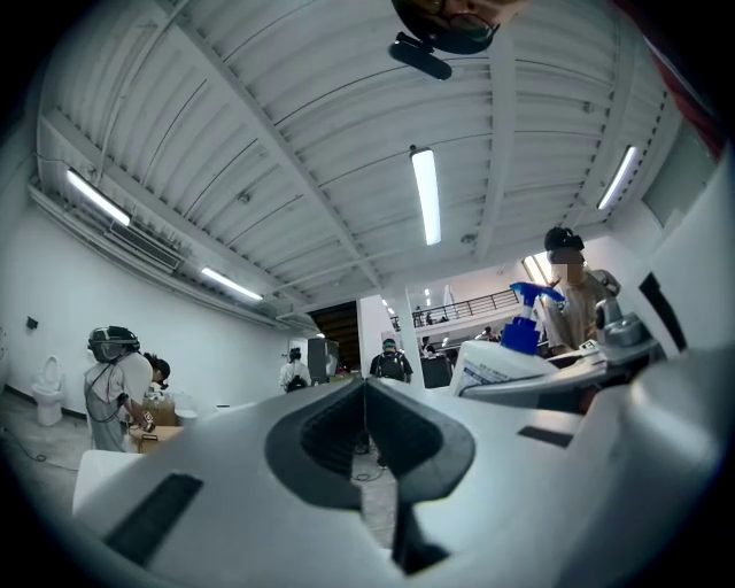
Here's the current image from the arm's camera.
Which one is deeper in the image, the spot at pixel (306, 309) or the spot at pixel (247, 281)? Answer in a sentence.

I think the spot at pixel (306, 309).

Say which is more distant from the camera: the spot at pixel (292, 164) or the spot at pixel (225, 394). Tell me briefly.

the spot at pixel (225, 394)

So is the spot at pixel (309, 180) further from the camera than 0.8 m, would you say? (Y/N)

Y.

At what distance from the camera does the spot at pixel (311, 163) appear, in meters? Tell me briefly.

Approximately 1.34 m.

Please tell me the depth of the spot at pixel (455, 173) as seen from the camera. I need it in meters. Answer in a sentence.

I'd estimate 1.50 m.

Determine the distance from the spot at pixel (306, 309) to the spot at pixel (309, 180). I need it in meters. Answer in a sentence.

I'd say 2.86 m.

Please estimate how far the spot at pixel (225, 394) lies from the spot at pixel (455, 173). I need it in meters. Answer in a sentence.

That's roughly 5.20 m.

